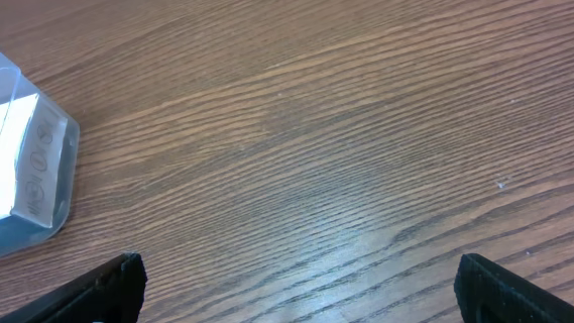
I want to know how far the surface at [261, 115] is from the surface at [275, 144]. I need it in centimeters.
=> 3.1 centimeters.
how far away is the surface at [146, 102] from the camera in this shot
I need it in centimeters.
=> 29.0 centimeters.
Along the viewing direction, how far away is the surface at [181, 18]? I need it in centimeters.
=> 34.6 centimeters.
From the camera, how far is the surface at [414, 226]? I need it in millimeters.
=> 187 millimeters.
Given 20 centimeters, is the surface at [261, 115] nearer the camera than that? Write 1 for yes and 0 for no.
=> 0
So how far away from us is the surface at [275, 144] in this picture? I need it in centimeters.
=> 23.6 centimeters.
